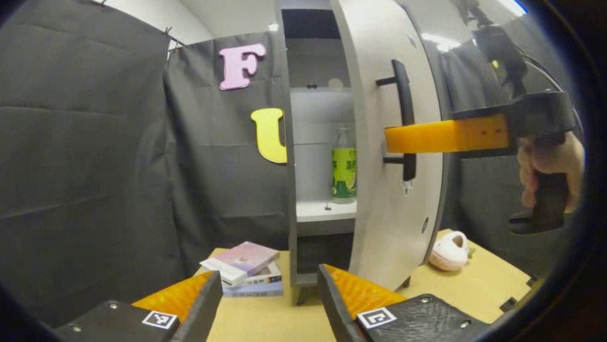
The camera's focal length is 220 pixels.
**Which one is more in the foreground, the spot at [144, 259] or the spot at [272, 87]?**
spot at [144, 259]

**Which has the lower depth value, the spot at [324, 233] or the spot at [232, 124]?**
spot at [324, 233]

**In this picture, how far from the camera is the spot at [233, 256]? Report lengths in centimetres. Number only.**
62.6

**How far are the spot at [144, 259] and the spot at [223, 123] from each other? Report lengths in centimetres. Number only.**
82.9

